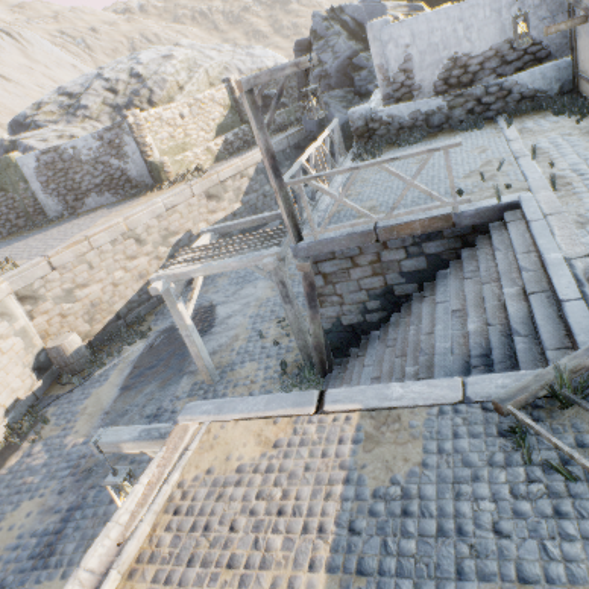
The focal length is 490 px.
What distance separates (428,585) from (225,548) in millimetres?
1559

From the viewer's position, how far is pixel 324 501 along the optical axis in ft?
12.5

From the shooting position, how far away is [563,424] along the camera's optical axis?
146 inches

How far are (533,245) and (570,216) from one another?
0.67 metres

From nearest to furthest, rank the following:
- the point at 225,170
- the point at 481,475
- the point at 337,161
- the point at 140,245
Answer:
the point at 481,475 < the point at 337,161 < the point at 140,245 < the point at 225,170

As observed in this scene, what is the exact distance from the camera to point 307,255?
925 cm

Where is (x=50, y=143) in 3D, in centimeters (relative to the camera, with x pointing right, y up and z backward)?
(-1193, 740, -2421)

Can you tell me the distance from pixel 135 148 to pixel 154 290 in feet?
41.2

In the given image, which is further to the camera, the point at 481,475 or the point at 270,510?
the point at 270,510

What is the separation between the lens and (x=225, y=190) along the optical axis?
66.5 ft

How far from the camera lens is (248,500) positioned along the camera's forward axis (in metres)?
4.07

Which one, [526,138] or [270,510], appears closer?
[270,510]

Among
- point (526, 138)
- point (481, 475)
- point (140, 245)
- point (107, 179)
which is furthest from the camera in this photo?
point (107, 179)

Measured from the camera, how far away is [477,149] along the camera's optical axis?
1106cm

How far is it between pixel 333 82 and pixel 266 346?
14.7m

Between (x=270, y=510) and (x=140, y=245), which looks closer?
(x=270, y=510)

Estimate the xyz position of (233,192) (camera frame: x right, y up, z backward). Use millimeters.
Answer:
(-2570, 4302, -20561)

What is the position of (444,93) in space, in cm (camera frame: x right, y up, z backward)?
(424, 569, -1378)

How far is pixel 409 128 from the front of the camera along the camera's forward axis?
46.5 feet

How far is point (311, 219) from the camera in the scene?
8867 millimetres

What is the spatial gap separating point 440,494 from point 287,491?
1.25 meters

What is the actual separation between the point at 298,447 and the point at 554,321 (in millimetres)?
2994

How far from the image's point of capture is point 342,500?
376 centimetres
